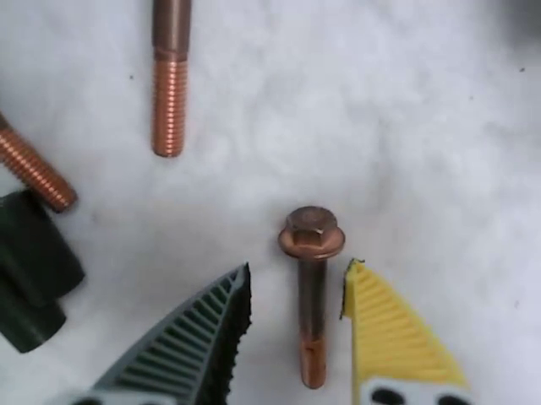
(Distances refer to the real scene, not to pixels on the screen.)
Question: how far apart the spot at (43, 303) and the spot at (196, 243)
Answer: 5.6 cm

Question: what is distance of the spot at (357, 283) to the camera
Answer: 11.2 cm

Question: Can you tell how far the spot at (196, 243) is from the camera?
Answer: 13.8 cm

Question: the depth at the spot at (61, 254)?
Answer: 12.8 cm

